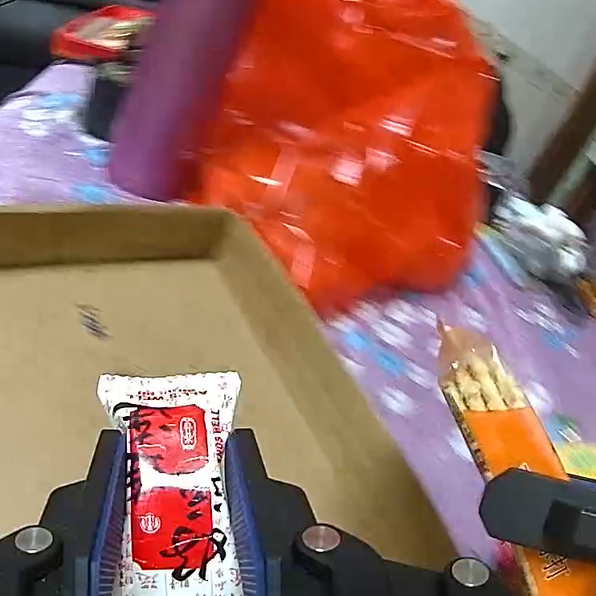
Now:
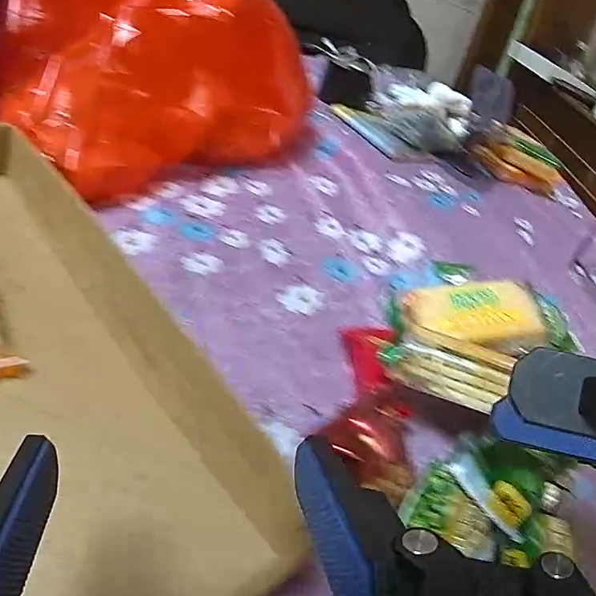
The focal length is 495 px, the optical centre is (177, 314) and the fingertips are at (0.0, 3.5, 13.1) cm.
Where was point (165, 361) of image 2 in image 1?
[396, 513]
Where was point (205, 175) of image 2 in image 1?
[389, 297]
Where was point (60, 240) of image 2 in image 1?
[285, 361]
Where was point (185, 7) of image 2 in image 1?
[433, 141]
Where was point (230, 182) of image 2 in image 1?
[408, 308]
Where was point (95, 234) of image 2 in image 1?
[335, 368]
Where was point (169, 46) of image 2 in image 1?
[409, 176]
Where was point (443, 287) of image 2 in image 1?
[563, 446]
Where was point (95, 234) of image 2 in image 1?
[334, 368]
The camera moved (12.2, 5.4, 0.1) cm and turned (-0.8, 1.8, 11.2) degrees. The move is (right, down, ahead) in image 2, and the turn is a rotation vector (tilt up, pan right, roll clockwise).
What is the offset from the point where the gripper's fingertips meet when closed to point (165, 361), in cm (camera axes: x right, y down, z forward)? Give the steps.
Match in image 1: (396, 513)
Lens distortion: too large to triangulate
Depth by eye ~ 21.2 cm
Right of the camera = (x - centre x) * depth / focal length = (165 - 177) * 21.2 / 495 = -0.5 cm
Down from the camera = (y - centre y) * depth / focal length = (361 - 314) * 21.2 / 495 = 2.0 cm
Offset = (right, down, depth) - fingertips = (-0.5, 2.0, 21.2) - (0.0, 3.5, 13.1) = (-0.5, -1.5, 8.1) cm
Would closing now pinch that exact spot? no
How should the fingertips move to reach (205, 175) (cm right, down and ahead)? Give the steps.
Match in image 1: (389, 297)
Lens distortion: too large to triangulate
Depth by eye ~ 35.2 cm
Right of the camera ~ 2.0 cm
Down from the camera ~ -10.1 cm
Offset = (right, down, depth) - fingertips = (2.0, -10.1, 35.2) - (0.0, 3.5, 13.1) = (2.0, -13.6, 22.1) cm
Would closing now pinch that exact spot? no
